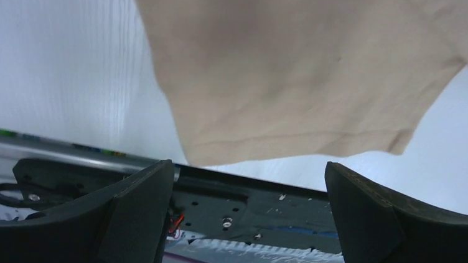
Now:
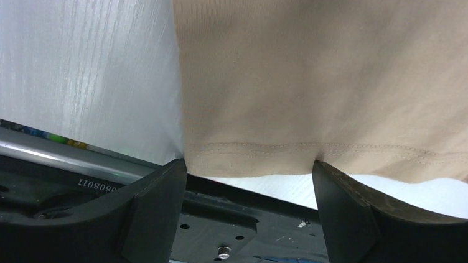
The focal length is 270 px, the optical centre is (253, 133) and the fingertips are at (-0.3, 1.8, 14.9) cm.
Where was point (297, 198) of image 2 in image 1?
[273, 178]
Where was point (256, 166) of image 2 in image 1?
[232, 156]
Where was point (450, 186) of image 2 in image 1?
[375, 156]
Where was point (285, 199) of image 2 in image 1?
[264, 179]
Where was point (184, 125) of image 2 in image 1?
[178, 134]
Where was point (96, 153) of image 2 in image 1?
[131, 158]
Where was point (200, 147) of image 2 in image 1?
[192, 147]
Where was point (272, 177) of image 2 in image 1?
[247, 163]
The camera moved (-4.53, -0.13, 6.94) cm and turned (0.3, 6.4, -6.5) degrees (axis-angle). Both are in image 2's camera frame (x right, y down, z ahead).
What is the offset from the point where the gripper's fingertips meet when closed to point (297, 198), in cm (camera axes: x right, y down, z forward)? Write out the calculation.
Same point in image 1: (273, 178)
Lens distortion: small
Corrected for the turn = (273, 178) rotated by (-0.3, -6.4, 6.5) degrees = (238, 180)
Parallax in x = 238 - 297 = -59 px
Pixels from centre = 238 - 253 = -15 px
Depth = (focal length * move right - pixels from centre * move ahead) / parallax = (270 * (-4.53) - (-15) * 6.94) / (-59) = (-1223.1 - (-104.1)) / (-59) = -1119 / (-59) = 19.0 cm
Right of the camera = (x - centre x) * depth / focal length = (297 - 253) * 19.0 / 270 = 3.1 cm
Down from the camera = (y - centre y) * depth / focal length = (198 - 133) * 19.0 / 270 = 4.6 cm
From the fingertips = (right, down, depth) - fingertips = (3.1, 4.6, 19.0) - (-0.3, 1.8, 14.9) = (3.4, 2.8, 4.1) cm
If I closed now, would that point be between the fingertips? no
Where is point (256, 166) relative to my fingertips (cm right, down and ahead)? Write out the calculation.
Same point in image 1: (232, 156)
Lens distortion: small
Corrected for the turn = (232, 156) rotated by (-0.3, -6.4, 6.5) degrees = (199, 153)
Parallax in x = 199 - 256 = -57 px
Pixels from centre = 199 - 253 = -54 px
Depth = (focal length * move right - pixels from centre * move ahead) / parallax = (270 * (-4.53) - (-54) * 6.94) / (-57) = (-1223.1 - (-374.76)) / (-57) = -848.34 / (-57) = 14.9 cm
Right of the camera = (x - centre x) * depth / focal length = (256 - 253) * 14.9 / 270 = 0.2 cm
Down from the camera = (y - centre y) * depth / focal length = (166 - 133) * 14.9 / 270 = 1.8 cm
From the fingertips = (right, down, depth) - fingertips = (0.2, 1.8, 14.9) - (-0.3, 1.8, 14.9) = (0.5, 0.0, 0.0) cm
If I closed now, would that point be between the fingertips? yes
